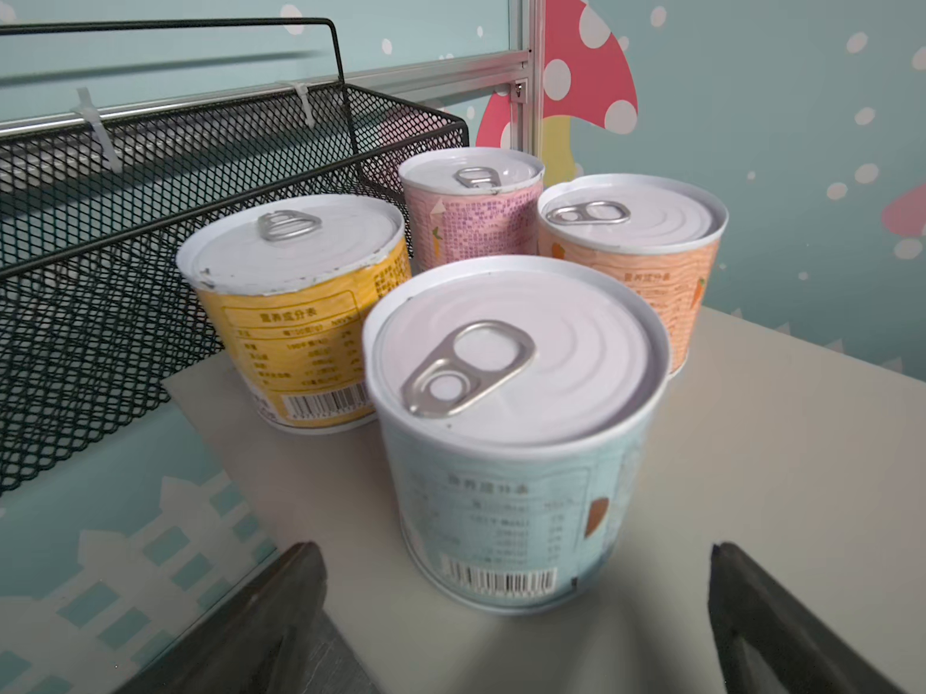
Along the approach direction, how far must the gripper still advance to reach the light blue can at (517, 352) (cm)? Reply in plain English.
Along the tool axis, the light blue can at (517, 352) sits beyond the tool tip by 2.1 centimetres.
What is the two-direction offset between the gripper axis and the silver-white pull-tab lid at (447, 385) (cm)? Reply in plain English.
To line the gripper up with the silver-white pull-tab lid at (447, 385) in its own frame, it should move 1.3 centimetres to the left and 4.2 centimetres up.
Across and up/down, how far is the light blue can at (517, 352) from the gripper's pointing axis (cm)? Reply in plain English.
The alignment correction needed for the light blue can at (517, 352) in gripper coordinates is 0.3 centimetres to the right and 4.4 centimetres up.
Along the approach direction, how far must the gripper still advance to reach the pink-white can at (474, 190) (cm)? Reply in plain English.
Along the tool axis, the pink-white can at (474, 190) sits beyond the tool tip by 12.6 centimetres.
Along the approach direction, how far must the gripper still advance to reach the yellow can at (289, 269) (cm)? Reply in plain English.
Along the tool axis, the yellow can at (289, 269) sits beyond the tool tip by 6.2 centimetres.
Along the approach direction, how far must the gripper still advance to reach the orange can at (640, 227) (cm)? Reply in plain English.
Along the tool axis, the orange can at (640, 227) sits beyond the tool tip by 9.2 centimetres.
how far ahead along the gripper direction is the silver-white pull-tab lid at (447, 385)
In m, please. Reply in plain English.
The remaining forward travel before the fingers are even with the silver-white pull-tab lid at (447, 385) is 0.011 metres.
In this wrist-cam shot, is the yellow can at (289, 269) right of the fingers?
no
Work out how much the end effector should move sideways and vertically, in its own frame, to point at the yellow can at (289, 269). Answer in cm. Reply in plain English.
To center the yellow can at (289, 269) on the tool axis, the gripper moves 7.0 centimetres to the left and 5.0 centimetres up.
